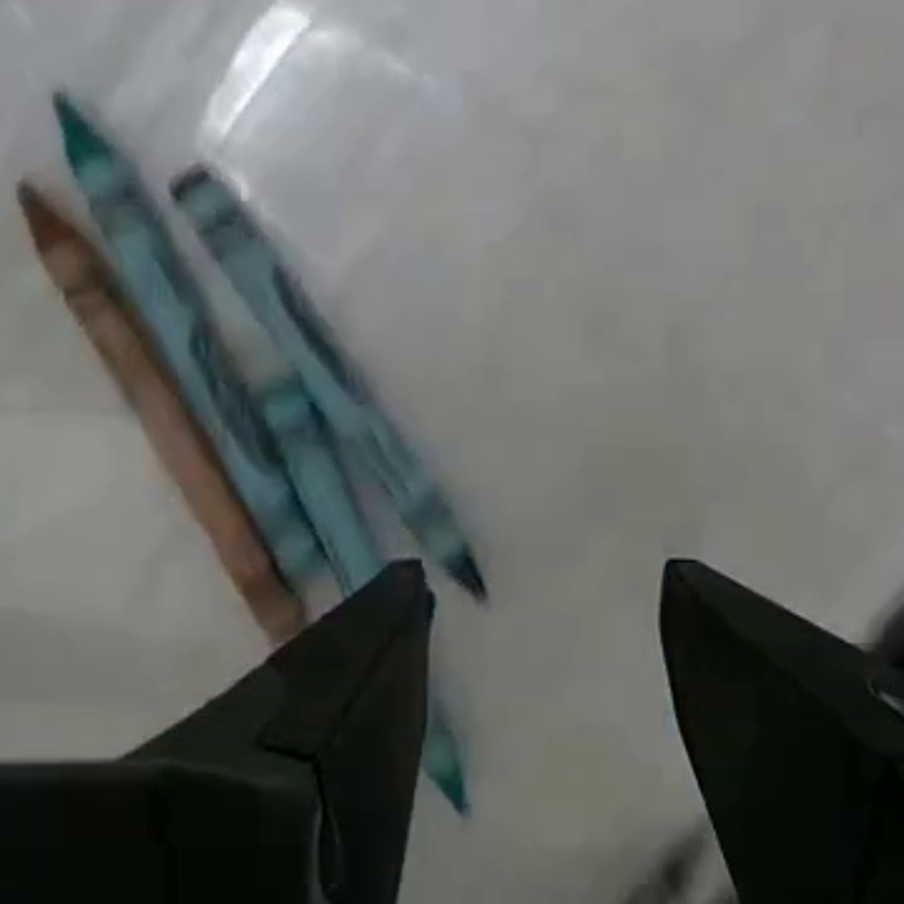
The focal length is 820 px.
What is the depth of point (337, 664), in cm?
7.5
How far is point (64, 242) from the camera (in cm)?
13.0
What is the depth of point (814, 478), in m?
0.14
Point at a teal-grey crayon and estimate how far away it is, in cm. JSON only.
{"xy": [207, 202], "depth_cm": 12.9}
